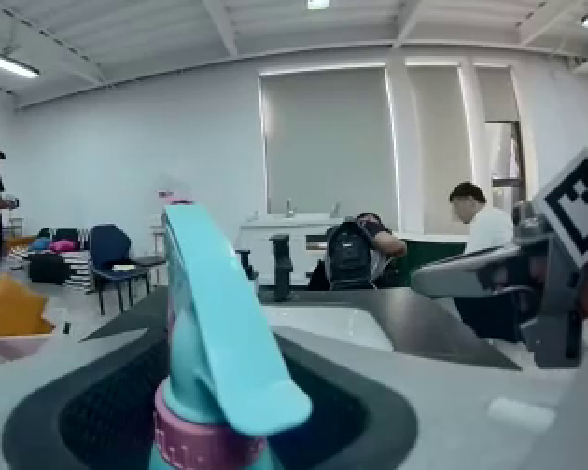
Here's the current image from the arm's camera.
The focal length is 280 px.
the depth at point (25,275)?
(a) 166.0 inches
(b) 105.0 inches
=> (b) 105.0 inches
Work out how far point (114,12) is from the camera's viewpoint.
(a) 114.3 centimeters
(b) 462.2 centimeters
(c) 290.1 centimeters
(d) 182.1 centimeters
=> (d) 182.1 centimeters
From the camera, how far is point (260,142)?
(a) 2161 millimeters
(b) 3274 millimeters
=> (b) 3274 millimeters
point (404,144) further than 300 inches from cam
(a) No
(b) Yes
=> (a) No
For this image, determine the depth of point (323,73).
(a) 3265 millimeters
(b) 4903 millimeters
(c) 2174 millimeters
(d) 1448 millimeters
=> (a) 3265 millimeters
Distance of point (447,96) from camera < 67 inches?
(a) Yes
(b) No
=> (b) No
